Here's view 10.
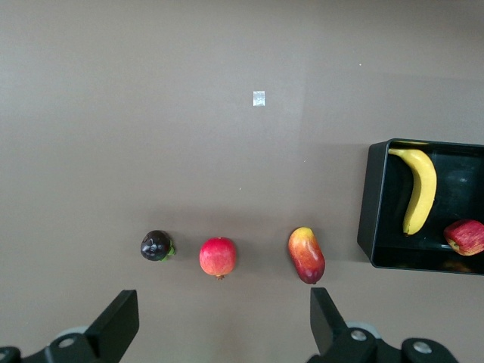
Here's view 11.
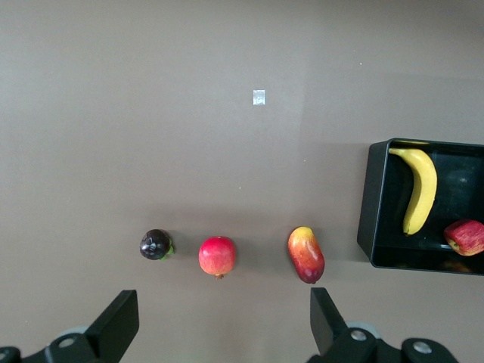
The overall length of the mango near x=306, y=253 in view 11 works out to 114 millimetres.
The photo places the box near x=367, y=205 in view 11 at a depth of 591 millimetres.
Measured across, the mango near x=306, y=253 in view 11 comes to 66 millimetres.
